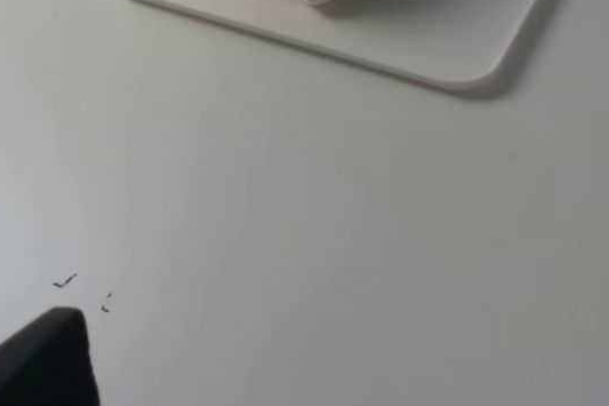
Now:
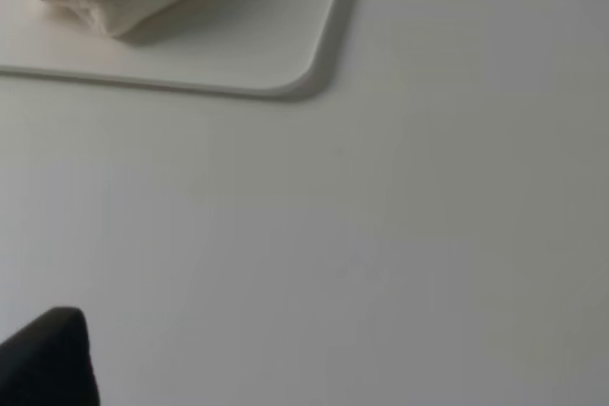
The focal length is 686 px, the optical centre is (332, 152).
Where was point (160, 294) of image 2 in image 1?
[313, 254]
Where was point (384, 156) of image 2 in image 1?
[558, 172]
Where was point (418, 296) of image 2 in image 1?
[569, 322]
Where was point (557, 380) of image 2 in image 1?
out of view
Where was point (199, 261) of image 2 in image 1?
[354, 232]
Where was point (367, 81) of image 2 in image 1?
[554, 93]
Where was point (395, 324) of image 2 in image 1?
[539, 343]
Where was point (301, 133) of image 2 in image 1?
[475, 131]
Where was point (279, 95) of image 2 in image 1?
[459, 89]
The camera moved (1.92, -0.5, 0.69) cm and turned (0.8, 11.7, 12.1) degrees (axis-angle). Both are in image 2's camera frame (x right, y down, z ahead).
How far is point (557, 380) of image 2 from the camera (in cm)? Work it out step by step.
In image 1: out of view, so can't triangulate
Depth by eye ≈ 36.7 cm
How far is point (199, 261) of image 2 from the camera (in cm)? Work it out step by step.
In image 1: (354, 232)
Lens distortion: small
Without the rotation = (354, 232) rotated by (-0.8, -11.7, -12.1) degrees = (231, 251)
Shift in x = 231 − 199 = 32 px
Pixels from centre = 231 − 332 = -101 px
Depth = (focal length × move right − pixels from centre × move ahead) / shift = (686 × 1.92 − (-101) × 0.69) / 32 = (1317.12 − (-69.69)) / 32 = 1386.81 / 32 = 43.3 cm
